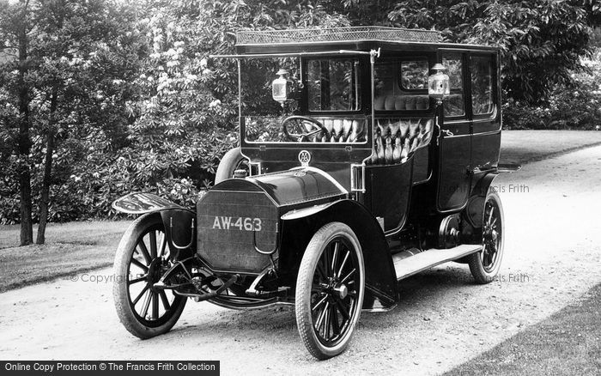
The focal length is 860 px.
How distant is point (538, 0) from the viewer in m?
14.9

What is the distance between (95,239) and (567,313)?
678 cm

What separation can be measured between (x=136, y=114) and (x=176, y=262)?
318 inches

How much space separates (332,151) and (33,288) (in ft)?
11.2

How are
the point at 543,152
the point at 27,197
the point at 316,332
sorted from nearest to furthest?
the point at 316,332, the point at 27,197, the point at 543,152

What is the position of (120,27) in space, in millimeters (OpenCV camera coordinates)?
(-2334, -2089, 11211)

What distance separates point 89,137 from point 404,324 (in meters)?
6.76

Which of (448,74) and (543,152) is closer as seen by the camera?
(448,74)

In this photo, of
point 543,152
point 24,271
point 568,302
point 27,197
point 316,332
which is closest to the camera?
point 316,332

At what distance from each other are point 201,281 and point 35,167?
644cm

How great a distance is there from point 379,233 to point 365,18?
33.2 ft

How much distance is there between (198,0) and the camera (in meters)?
14.4

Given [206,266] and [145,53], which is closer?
[206,266]

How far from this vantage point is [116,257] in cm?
620

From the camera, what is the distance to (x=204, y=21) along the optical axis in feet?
46.5

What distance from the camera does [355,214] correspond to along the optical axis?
20.9 feet

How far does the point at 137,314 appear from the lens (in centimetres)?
630

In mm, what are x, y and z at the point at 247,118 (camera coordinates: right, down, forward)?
(-452, -592, 7402)

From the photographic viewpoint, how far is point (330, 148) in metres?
6.90

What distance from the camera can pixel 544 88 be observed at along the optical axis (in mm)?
17812

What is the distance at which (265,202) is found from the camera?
6.05 meters

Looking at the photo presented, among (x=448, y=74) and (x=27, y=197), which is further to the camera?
(x=27, y=197)

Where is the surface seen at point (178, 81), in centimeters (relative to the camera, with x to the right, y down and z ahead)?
(-195, -169, 1380)
